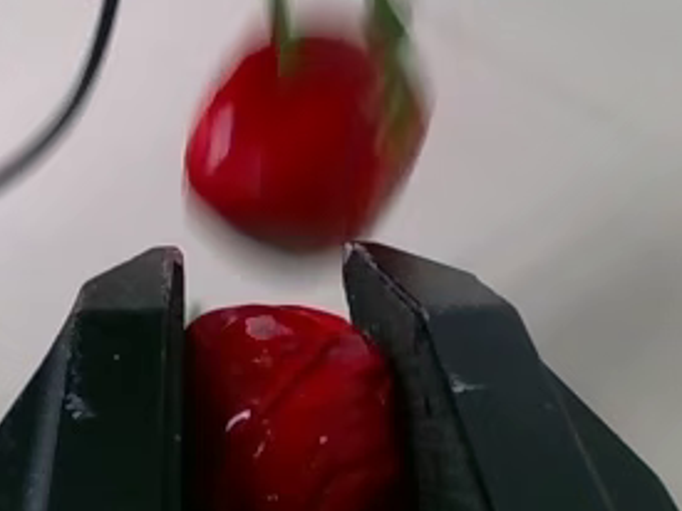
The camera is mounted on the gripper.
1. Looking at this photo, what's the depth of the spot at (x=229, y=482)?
~73 millimetres
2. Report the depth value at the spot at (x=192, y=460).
~76 millimetres
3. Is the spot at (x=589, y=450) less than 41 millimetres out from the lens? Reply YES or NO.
NO
